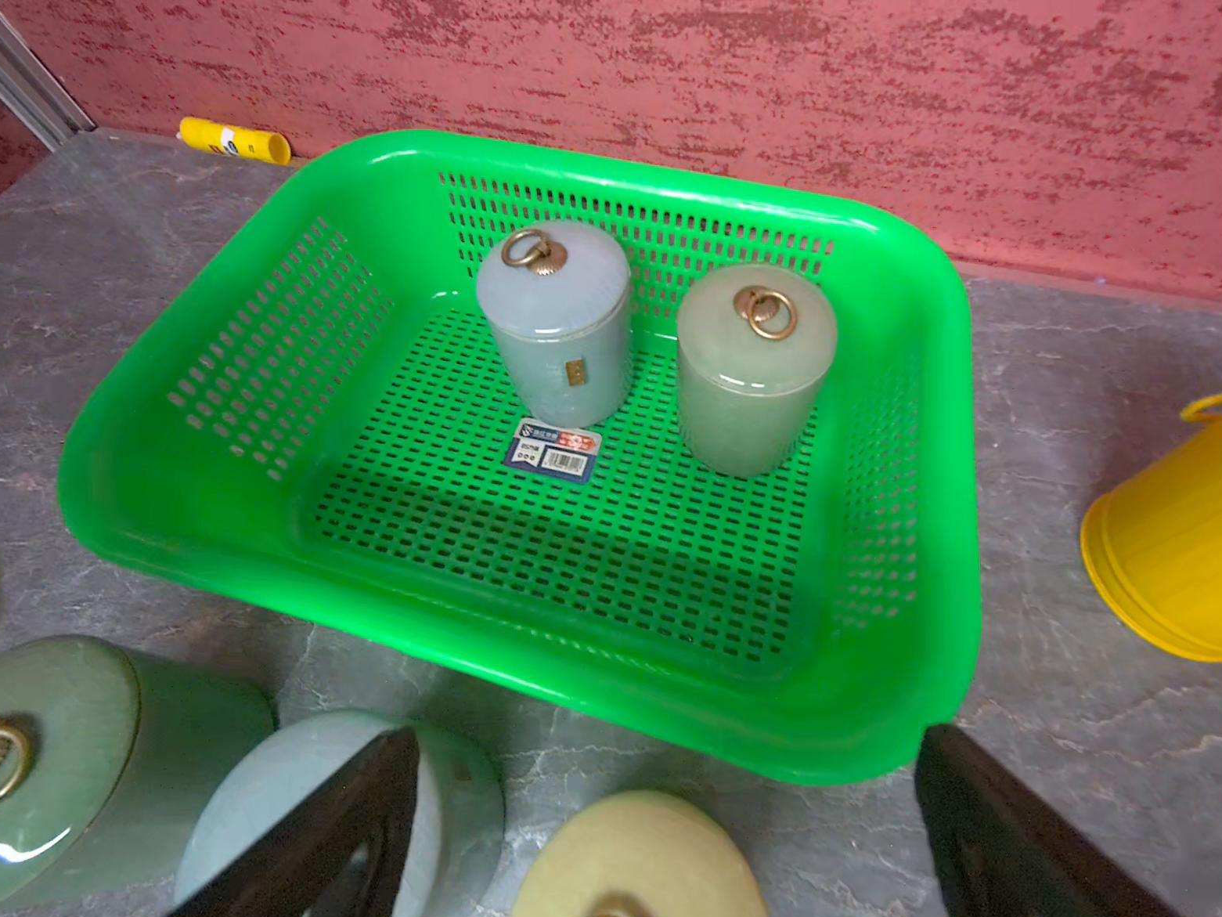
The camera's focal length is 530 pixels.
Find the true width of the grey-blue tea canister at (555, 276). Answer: 7.1 cm
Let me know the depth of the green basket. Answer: 27.9 cm
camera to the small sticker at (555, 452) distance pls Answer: 32.6 cm
